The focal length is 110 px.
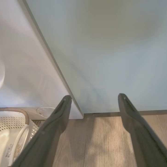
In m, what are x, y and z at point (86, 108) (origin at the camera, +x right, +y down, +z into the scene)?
(0.011, 0.085, 0.382)

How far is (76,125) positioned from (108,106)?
0.635 feet

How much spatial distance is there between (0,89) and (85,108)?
0.260 metres

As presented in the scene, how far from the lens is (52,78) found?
0.922 ft

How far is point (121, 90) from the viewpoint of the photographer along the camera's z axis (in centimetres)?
29.5

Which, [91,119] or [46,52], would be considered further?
[91,119]

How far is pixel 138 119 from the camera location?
73mm

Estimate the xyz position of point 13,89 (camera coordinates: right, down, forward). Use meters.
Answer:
(-0.197, 0.018, 0.337)

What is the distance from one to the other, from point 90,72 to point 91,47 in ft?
0.209

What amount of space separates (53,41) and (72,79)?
0.339ft

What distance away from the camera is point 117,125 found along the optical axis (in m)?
0.443

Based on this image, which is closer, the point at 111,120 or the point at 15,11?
the point at 15,11

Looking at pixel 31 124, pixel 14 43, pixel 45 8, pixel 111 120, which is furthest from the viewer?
pixel 111 120

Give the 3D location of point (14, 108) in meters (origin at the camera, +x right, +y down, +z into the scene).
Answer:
(-0.246, 0.089, 0.425)

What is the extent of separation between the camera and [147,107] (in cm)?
35.4

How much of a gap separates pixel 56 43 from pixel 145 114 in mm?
434

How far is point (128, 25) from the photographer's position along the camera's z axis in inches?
6.58

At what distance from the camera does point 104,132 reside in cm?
43.8

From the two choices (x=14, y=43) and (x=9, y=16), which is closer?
(x=9, y=16)

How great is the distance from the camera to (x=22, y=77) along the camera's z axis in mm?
290

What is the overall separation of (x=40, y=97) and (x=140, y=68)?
11.50 inches

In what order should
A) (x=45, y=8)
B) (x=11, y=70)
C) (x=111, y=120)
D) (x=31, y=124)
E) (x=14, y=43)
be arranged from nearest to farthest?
(x=45, y=8) < (x=14, y=43) < (x=11, y=70) < (x=31, y=124) < (x=111, y=120)

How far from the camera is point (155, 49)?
0.631ft
